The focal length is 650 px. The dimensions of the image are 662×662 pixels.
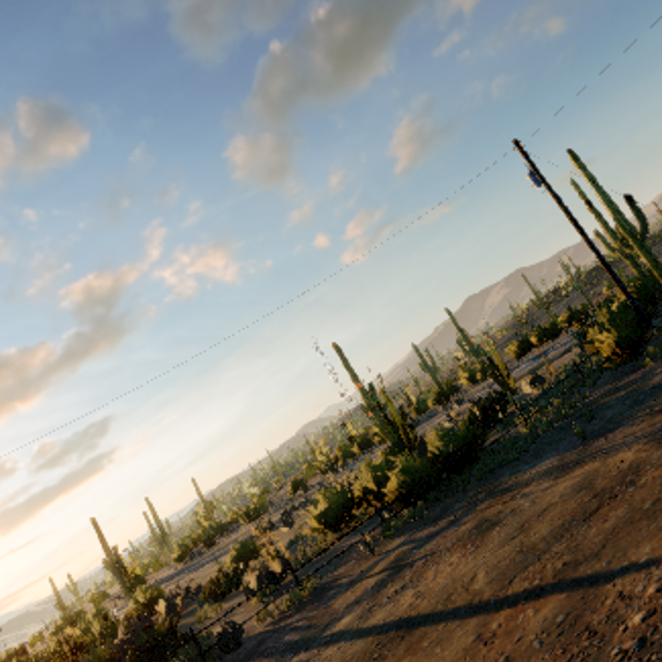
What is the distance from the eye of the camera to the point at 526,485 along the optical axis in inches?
574

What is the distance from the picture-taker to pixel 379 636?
11.5 metres

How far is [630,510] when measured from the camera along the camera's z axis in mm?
9220

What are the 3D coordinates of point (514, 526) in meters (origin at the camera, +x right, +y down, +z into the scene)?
(3.41, 3.44, 12.25)

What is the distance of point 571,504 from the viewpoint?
37.2ft

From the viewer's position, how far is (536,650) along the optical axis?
738 cm

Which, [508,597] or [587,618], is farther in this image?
[508,597]

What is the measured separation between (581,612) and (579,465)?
625 cm

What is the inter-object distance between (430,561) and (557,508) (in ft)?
10.4

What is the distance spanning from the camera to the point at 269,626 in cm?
1804

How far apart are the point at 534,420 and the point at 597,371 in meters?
3.55

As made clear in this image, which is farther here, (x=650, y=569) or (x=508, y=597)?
(x=508, y=597)

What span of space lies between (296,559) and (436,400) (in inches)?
2048

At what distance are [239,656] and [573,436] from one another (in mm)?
9284

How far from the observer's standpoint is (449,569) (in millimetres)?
12348

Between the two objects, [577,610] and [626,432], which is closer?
[577,610]

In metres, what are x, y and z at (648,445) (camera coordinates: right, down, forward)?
(5.68, 1.97, 11.42)

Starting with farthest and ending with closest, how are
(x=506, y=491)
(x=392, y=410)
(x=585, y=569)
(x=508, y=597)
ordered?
(x=392, y=410) → (x=506, y=491) → (x=508, y=597) → (x=585, y=569)

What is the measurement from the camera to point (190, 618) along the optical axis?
2974 centimetres

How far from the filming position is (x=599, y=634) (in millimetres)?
6799

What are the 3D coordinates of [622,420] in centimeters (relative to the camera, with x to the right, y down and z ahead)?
(658, 195, 1442)

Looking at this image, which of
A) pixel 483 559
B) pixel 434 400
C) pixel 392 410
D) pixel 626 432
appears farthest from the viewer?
pixel 434 400

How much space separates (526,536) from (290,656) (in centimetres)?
554
